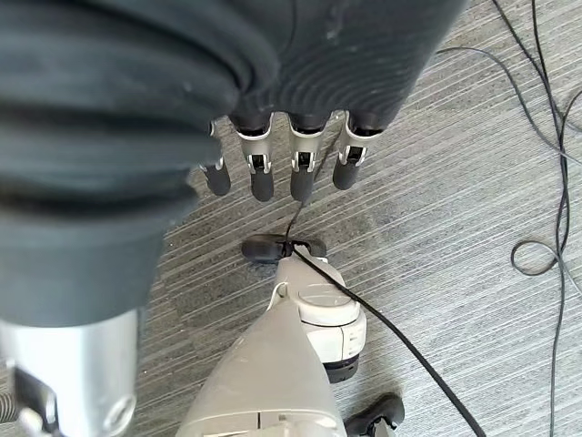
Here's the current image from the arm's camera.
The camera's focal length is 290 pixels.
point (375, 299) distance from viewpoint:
65.6 centimeters
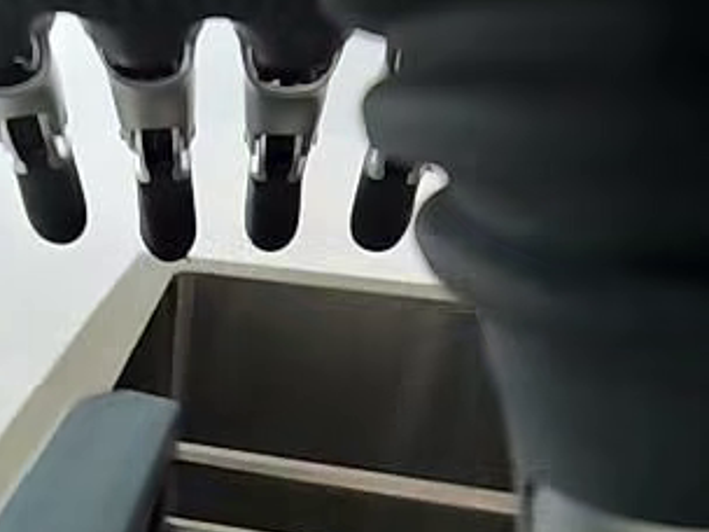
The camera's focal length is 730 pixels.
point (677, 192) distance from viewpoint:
4.6 centimeters
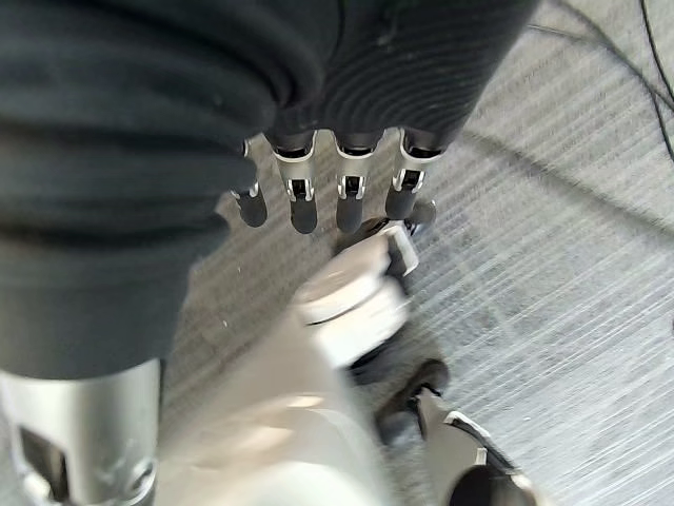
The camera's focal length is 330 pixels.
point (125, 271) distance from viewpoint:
6.1 centimeters
